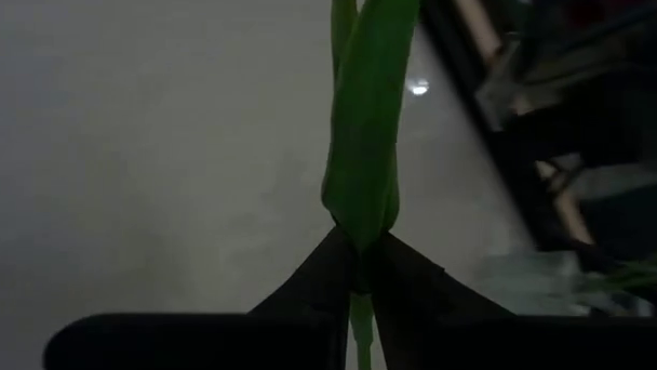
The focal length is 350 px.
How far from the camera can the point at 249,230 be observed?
20.3cm

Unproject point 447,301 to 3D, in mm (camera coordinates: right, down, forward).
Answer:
(21, 21, 62)

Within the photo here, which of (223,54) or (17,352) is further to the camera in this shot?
(223,54)

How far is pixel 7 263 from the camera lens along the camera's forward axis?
13.6 centimetres

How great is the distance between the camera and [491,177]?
0.399 metres

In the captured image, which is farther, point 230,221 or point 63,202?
point 230,221

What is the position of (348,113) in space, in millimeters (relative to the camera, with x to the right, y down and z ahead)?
(5, -18, 87)

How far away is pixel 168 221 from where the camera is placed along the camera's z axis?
176 millimetres

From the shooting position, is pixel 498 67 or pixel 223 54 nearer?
pixel 223 54

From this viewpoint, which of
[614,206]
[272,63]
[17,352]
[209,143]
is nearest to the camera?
[17,352]

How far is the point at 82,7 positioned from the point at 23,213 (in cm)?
10.4

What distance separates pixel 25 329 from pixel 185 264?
0.064 m

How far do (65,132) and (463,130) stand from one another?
13.72 inches

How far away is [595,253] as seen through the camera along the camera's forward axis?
0.417 meters

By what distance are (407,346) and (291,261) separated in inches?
6.00

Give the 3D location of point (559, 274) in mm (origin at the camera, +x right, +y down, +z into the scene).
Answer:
(191, 74, 287)

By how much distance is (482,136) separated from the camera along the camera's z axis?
40.3 centimetres

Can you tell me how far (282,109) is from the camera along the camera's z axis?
0.236m

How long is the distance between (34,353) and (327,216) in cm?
16.2

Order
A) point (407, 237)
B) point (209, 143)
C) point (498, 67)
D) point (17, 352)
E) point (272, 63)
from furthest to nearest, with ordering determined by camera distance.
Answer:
point (498, 67)
point (407, 237)
point (272, 63)
point (209, 143)
point (17, 352)

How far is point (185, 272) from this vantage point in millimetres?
176

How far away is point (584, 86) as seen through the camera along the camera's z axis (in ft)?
1.089

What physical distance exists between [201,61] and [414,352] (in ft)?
0.646
